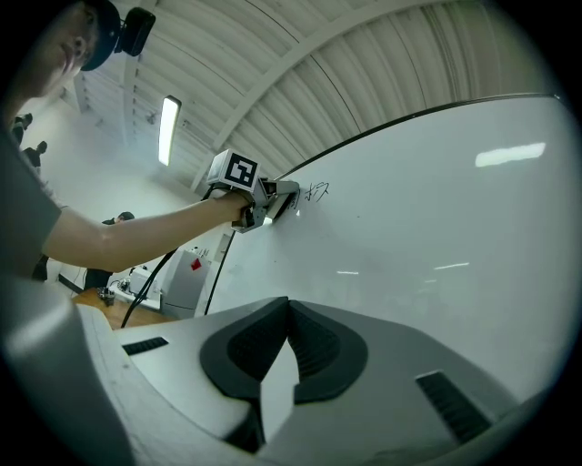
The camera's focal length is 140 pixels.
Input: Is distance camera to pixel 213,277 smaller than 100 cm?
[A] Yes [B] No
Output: B
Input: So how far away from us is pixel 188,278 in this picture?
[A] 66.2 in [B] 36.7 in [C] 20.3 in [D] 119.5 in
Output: A
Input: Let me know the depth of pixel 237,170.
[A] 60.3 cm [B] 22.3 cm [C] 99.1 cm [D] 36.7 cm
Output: B
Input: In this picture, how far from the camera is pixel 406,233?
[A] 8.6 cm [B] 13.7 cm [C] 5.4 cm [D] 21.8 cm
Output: B
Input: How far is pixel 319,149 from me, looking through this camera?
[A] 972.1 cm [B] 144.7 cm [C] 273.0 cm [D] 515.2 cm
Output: B
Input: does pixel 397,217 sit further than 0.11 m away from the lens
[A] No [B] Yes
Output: B
